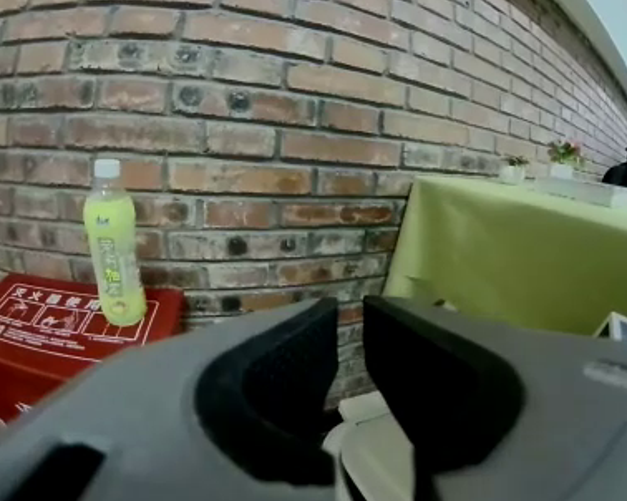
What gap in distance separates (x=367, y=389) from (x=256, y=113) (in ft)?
2.431

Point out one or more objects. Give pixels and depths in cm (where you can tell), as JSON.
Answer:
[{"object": "red box", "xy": [53, 330]}, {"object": "yellow-green bottle", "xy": [113, 243], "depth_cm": 26.8}, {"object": "lid", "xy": [385, 463]}]

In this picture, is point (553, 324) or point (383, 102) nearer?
point (553, 324)

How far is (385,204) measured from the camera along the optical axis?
0.475 meters

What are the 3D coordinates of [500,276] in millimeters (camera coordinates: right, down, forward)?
(254, 49, 302)

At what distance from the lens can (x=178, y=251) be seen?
0.405 meters

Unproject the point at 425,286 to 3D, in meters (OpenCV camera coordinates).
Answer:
(0.224, 0.080, 0.493)

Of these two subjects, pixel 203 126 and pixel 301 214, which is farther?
pixel 301 214

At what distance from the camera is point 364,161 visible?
426mm

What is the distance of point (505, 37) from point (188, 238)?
884 millimetres

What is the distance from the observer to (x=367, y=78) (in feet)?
1.190

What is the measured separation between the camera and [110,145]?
1.013 ft

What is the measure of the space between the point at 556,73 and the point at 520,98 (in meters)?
0.307

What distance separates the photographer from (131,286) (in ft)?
1.010

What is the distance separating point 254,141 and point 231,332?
34.6cm

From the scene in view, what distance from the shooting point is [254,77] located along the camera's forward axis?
1.055ft

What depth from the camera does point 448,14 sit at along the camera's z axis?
335mm

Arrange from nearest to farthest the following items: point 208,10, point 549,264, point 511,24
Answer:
point 549,264, point 208,10, point 511,24
